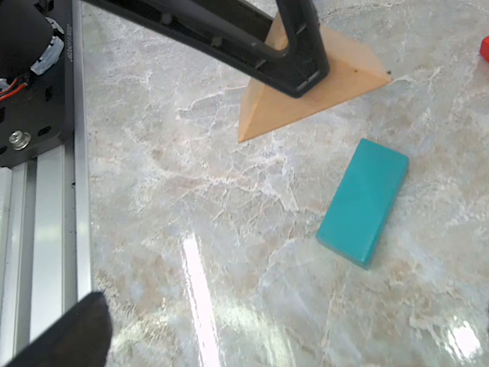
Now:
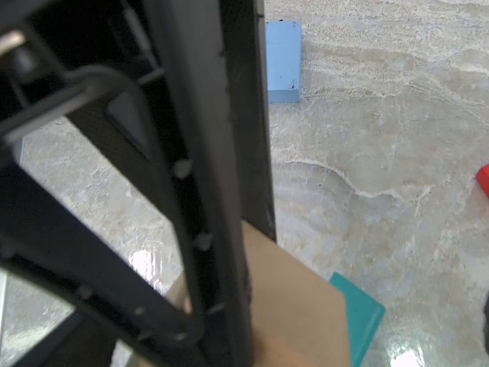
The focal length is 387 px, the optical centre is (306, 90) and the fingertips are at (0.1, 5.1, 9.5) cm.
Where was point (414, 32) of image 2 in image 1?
out of view
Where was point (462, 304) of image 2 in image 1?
[477, 151]
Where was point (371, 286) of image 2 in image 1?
[396, 149]
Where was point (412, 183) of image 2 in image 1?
[423, 67]
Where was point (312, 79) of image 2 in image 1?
[324, 3]
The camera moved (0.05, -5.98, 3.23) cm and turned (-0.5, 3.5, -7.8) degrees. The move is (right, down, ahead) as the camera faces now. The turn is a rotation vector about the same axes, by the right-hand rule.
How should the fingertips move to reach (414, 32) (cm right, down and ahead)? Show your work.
Same point in image 1: out of view, so can't triangulate
Estimated depth ~ 30.1 cm
Right of the camera ~ 8.5 cm
Down from the camera ~ -4.2 cm
Offset = (right, down, depth) - fingertips = (8.5, -4.2, 30.1) - (0.1, 5.1, 9.5) = (8.4, -9.3, 20.6) cm
Would closing now pinch that exact spot? no
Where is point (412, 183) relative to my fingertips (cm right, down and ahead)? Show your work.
Same point in image 1: (423, 67)
Lens distortion: small, but non-square pixels can throw off triangulation
Estimated depth ~ 23.7 cm
Right of the camera ~ 6.5 cm
Down from the camera ~ 5.3 cm
Offset = (right, down, depth) - fingertips = (6.5, 5.3, 23.7) - (0.1, 5.1, 9.5) = (6.4, 0.2, 14.2) cm
Would closing now pinch that exact spot? no
